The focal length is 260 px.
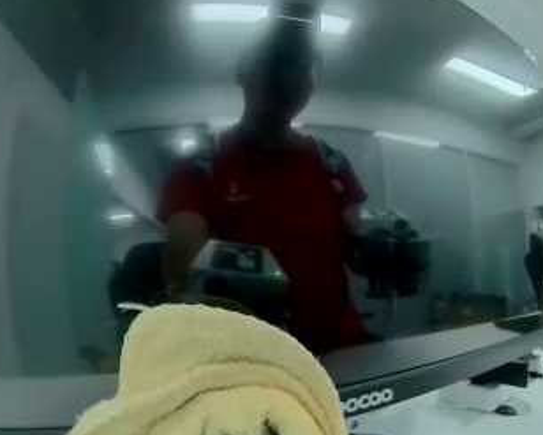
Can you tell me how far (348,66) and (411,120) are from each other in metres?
1.436

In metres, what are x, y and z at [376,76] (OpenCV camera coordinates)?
(1.197, -1.791, 3.117)

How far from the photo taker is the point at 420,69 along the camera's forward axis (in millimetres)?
2941

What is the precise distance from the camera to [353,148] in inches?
148.33

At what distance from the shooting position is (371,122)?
151.36 inches

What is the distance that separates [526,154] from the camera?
279.7cm

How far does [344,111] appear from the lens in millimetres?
3679

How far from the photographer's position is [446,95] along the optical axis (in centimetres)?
324.1

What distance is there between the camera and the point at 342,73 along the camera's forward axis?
10.166 ft

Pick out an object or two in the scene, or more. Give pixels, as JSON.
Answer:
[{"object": "cloth", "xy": [224, 412]}]

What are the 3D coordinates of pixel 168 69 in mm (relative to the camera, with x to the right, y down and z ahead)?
(-1144, -1672, 2935)

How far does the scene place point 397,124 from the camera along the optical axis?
3836mm
